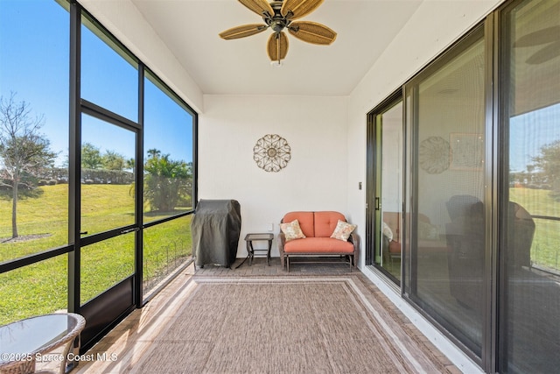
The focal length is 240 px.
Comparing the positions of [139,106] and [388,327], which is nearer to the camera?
[388,327]

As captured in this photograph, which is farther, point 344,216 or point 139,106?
point 344,216

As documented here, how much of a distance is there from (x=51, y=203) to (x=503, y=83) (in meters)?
3.10

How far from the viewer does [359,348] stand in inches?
77.4

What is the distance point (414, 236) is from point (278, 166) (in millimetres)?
2735

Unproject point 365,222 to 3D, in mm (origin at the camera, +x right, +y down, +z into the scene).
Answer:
(1341, 550, 3695)

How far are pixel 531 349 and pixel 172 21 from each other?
381cm

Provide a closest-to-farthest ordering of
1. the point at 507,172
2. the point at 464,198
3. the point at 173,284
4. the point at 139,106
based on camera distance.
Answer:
1. the point at 507,172
2. the point at 464,198
3. the point at 139,106
4. the point at 173,284

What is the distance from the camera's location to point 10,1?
4.61 feet

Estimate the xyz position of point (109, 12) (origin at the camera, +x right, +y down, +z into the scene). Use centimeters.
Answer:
(-140, -144, 194)

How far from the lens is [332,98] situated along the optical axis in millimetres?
4586

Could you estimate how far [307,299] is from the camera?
2818mm

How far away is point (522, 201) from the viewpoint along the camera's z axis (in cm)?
135

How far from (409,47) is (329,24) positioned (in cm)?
87

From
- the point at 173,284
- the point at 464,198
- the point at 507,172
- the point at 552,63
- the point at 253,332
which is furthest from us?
the point at 173,284

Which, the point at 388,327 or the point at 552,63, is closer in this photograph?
the point at 552,63

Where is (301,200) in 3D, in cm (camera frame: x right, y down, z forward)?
(42, 26, 458)

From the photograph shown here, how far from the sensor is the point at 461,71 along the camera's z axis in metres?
1.82

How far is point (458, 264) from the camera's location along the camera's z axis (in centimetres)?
183

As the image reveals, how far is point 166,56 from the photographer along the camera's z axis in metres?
2.93

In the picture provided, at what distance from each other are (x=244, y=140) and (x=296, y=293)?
2.89 meters

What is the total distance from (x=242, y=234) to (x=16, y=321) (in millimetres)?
3260

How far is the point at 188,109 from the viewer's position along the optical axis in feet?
13.8
